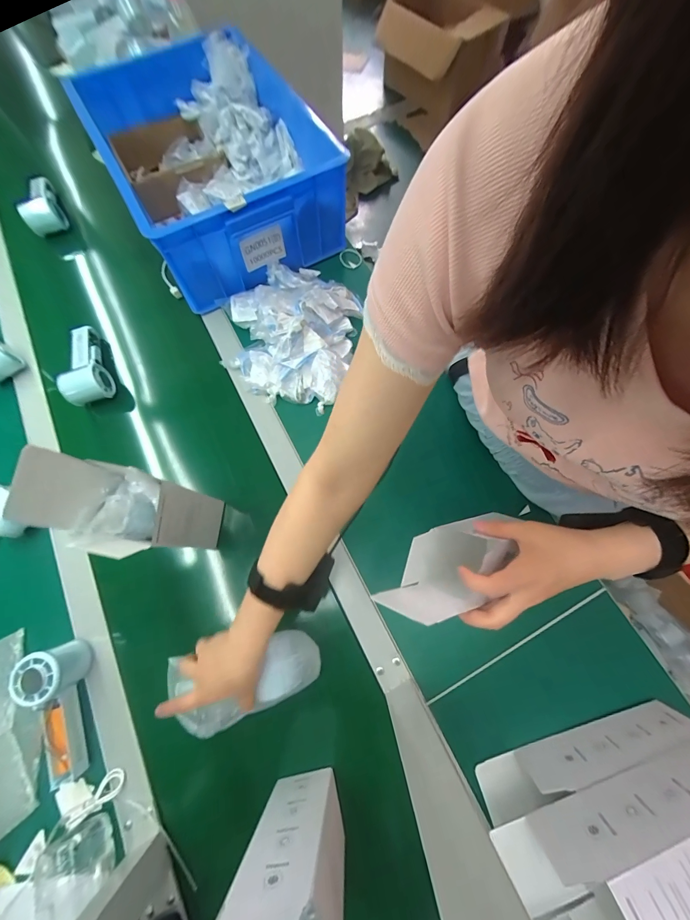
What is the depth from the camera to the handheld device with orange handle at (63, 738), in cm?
39.6
